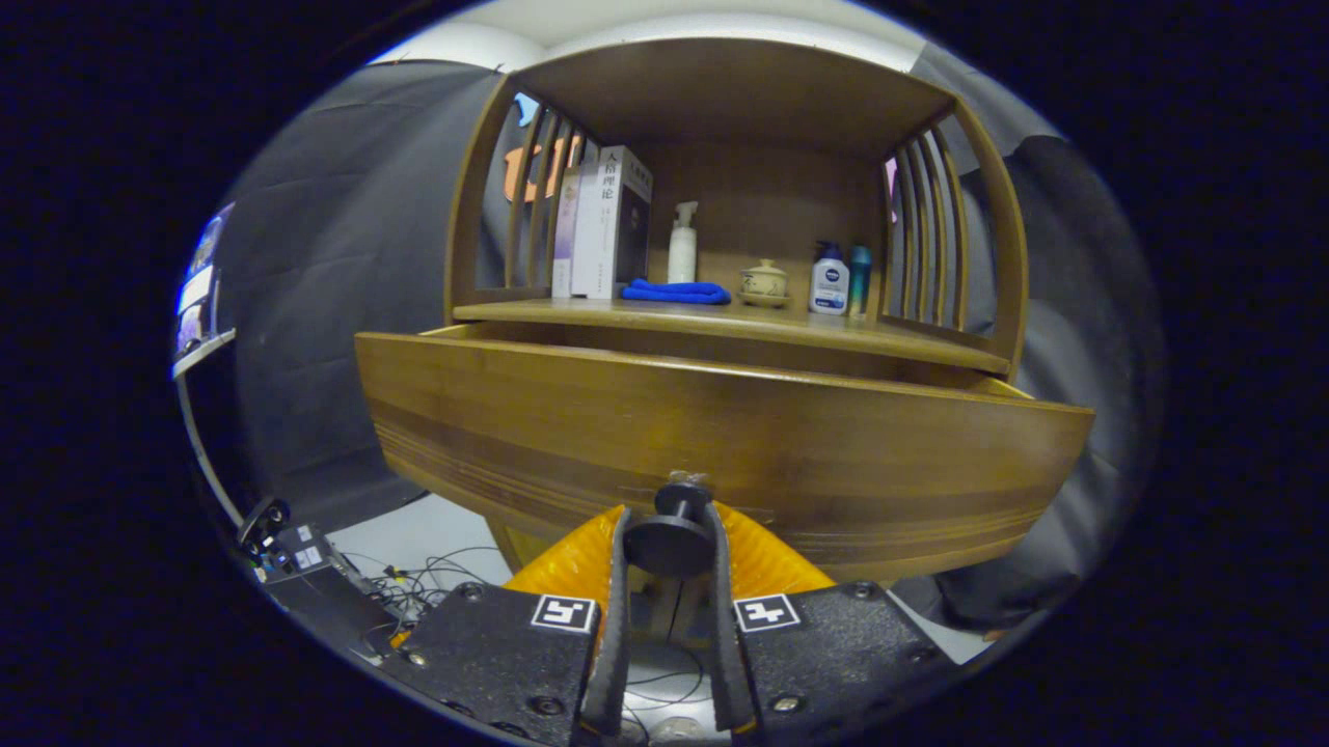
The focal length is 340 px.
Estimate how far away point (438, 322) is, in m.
0.939
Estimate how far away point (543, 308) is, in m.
0.269
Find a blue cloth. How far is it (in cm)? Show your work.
Pixel: (644, 292)
Edges: (624, 289), (729, 294)
Apparent span = sqrt((729 - 624)^2 + (294 - 289)^2) = 105 px
Physical span ≈ 14.1 cm
Depth = focal length * physical span / apparent span = 340 * 14.1 / 105 = 45.7 cm
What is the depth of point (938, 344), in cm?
22.7
